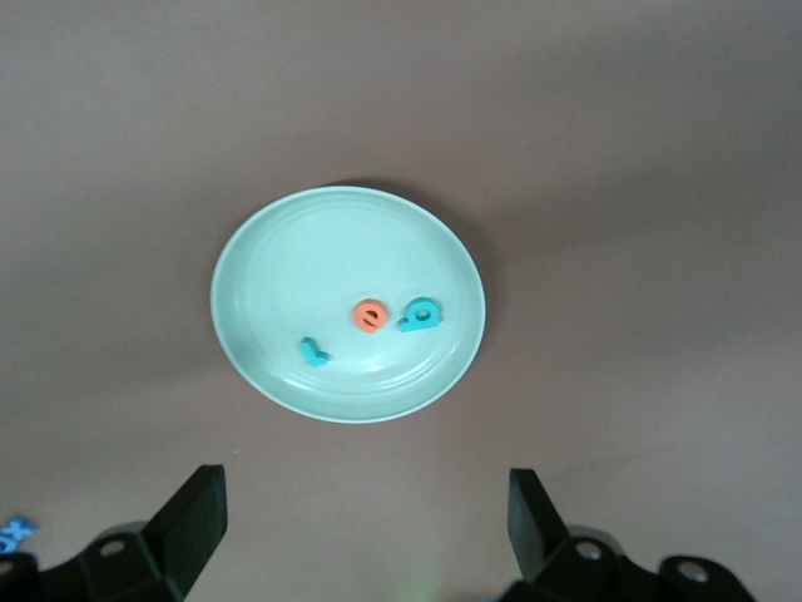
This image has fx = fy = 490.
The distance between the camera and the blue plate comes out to 0.348 m.
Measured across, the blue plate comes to 0.196 m.
